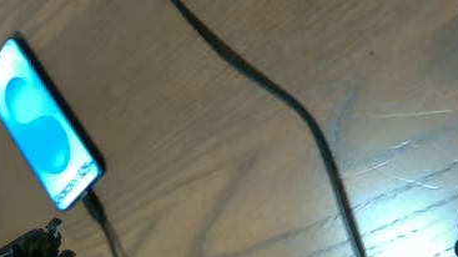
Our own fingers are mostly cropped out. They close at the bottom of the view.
What distance lies between the phone at (50, 136) and the tips of the gripper? Tell me briefly. Answer: Around 32.1 centimeters, I'd say.
